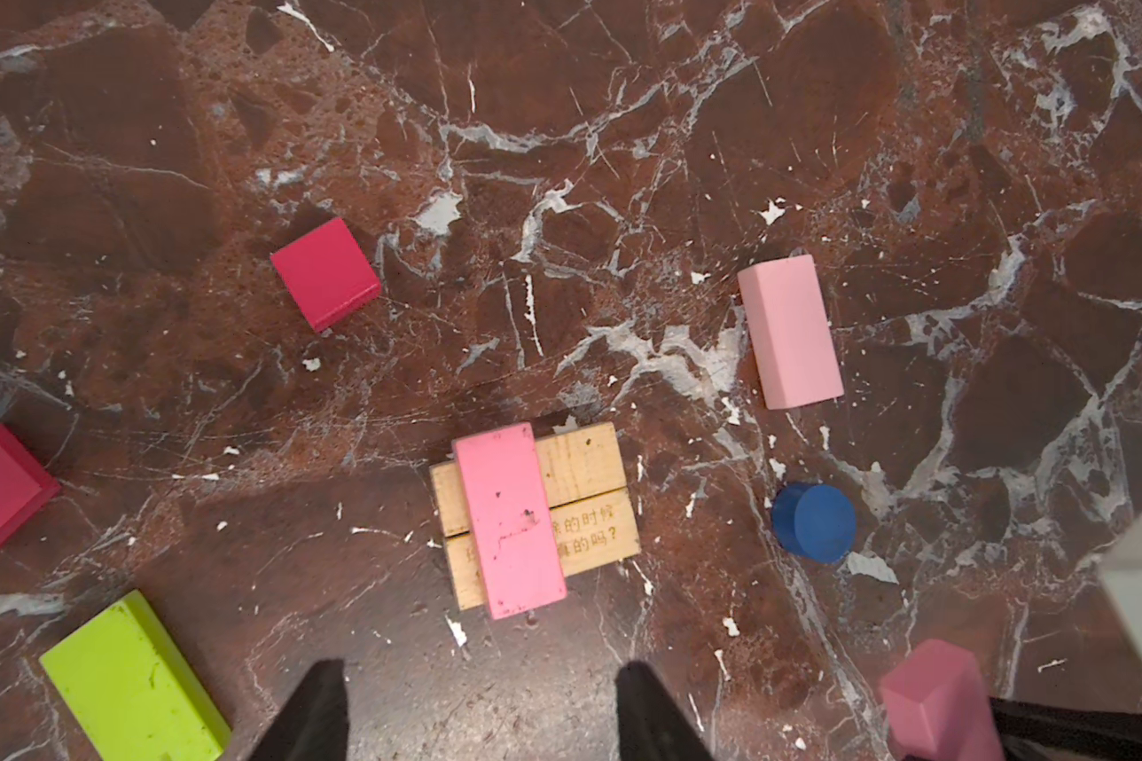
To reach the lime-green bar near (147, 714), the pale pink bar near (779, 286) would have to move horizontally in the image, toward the left.
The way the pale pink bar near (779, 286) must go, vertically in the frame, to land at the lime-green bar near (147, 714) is down.
